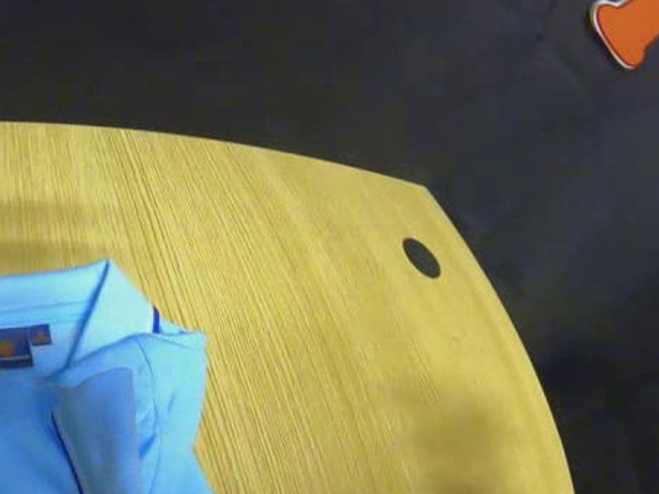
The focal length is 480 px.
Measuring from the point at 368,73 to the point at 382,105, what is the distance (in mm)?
43

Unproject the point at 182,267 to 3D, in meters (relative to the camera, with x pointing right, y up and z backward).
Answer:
(-0.098, -0.015, -0.301)

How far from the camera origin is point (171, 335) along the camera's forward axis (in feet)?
0.799

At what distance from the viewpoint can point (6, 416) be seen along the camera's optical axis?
15.2cm

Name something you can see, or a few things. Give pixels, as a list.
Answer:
- sleeve (104, 445)

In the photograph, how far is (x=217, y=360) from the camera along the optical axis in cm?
25.8

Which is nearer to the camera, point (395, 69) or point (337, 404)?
point (337, 404)

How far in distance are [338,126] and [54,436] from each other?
1.194ft

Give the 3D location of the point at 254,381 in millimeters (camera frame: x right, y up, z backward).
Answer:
(-42, -89, -262)

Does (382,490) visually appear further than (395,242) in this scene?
No

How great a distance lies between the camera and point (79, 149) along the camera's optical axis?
0.346 metres

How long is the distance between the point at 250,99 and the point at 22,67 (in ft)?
0.590

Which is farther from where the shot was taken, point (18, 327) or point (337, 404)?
point (337, 404)

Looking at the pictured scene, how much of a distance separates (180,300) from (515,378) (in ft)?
1.133

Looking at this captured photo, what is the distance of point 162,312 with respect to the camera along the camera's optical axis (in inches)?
10.47

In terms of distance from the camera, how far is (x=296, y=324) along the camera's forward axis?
309mm

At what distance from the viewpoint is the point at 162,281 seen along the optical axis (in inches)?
11.19

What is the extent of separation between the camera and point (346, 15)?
313 millimetres
